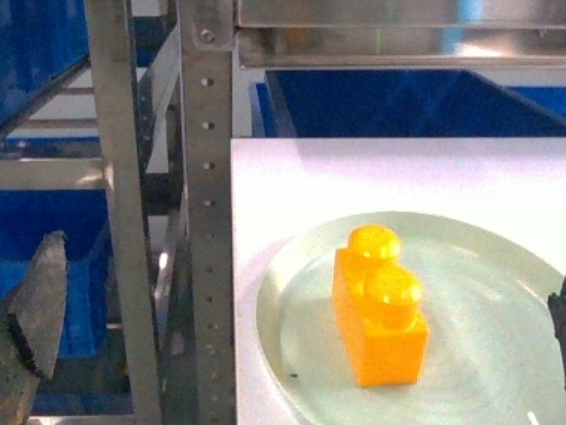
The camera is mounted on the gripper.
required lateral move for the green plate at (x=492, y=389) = right
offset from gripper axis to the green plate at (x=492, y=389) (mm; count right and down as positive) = (111, 174)
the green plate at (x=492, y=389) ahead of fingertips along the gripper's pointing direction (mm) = 119
